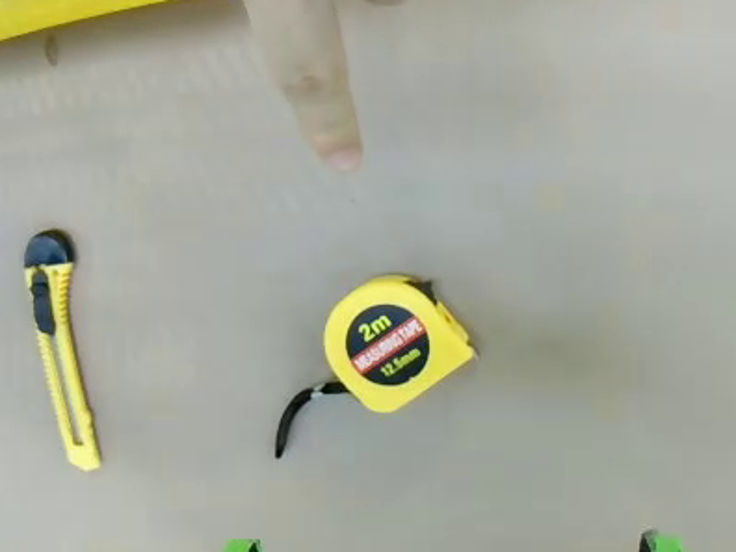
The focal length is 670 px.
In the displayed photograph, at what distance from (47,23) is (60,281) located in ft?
0.47

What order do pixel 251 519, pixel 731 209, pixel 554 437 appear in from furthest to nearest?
pixel 251 519
pixel 554 437
pixel 731 209

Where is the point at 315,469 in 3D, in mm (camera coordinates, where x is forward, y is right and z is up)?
(354, -30, -103)

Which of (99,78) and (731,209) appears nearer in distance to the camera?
(731,209)

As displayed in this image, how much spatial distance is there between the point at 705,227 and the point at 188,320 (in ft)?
0.86

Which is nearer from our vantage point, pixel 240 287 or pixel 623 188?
pixel 623 188

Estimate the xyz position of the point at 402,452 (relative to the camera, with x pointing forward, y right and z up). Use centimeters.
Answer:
(33.9, 1.7, -9.0)

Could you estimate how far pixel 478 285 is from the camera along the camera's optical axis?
1.028 ft

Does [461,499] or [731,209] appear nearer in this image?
[731,209]

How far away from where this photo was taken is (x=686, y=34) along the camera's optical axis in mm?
268

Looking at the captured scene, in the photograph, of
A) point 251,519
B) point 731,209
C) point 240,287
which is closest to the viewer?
point 731,209

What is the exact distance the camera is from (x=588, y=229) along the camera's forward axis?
0.30 m

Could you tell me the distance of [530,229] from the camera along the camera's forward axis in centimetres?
30.2

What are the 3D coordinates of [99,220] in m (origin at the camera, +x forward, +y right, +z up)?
(0.355, -0.149, 0.033)

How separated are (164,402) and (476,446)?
0.18 metres

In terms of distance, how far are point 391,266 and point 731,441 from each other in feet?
0.63

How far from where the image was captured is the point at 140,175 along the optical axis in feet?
1.13

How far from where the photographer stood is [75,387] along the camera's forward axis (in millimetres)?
372

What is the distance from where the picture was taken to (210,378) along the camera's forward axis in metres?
0.36

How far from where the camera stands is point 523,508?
1.082ft

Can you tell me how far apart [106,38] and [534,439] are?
1.010 ft

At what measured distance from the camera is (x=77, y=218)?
1.176 feet

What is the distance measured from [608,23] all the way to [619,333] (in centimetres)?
14.4
